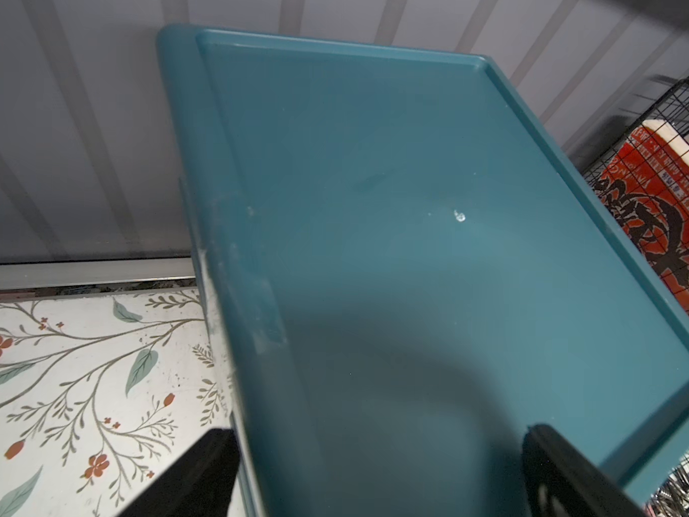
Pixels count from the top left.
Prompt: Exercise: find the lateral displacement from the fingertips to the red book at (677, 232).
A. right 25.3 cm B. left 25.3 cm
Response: A.

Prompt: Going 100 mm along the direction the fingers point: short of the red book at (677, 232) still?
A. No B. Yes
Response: B.

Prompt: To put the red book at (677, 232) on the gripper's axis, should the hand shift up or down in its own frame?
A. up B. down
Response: B.

